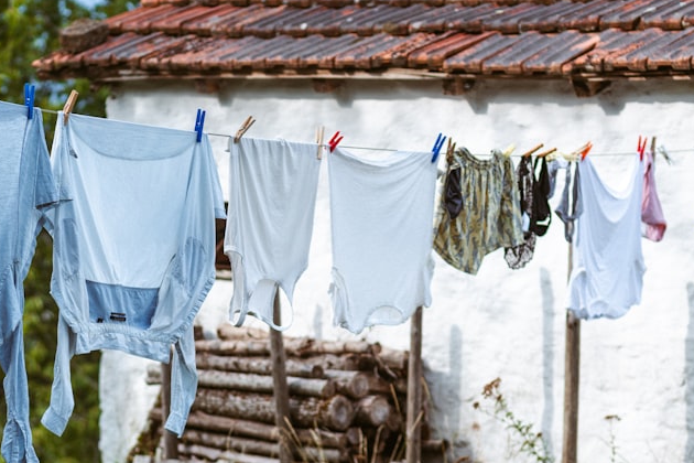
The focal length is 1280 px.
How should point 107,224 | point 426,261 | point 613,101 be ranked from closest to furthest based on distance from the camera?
point 107,224
point 426,261
point 613,101

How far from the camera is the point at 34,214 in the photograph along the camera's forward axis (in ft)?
16.5

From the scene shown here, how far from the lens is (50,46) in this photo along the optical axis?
613 inches

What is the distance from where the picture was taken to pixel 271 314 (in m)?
6.14

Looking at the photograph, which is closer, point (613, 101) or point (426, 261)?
point (426, 261)

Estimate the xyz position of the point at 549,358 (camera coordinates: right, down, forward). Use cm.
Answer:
(126, 79, 807)

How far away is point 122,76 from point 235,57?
1027 mm

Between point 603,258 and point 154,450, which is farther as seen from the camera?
point 154,450

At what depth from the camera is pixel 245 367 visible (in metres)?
8.63

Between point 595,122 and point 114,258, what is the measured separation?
3.61 m

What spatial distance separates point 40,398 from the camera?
47.1ft

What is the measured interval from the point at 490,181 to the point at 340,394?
6.64ft

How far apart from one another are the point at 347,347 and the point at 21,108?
12.9ft

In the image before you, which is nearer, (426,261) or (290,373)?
(426,261)

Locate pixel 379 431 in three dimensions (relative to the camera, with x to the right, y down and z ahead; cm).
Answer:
(21, 127, 817)

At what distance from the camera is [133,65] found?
8.94 metres

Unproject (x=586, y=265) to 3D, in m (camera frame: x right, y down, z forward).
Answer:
(1.29, 0.18, 7.03)

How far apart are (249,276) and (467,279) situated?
107 inches

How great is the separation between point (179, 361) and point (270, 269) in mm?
652

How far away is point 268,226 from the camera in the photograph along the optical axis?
6064 millimetres

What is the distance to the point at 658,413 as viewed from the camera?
769 centimetres

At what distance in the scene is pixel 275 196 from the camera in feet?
20.0

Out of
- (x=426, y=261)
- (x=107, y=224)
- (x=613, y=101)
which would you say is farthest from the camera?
(x=613, y=101)
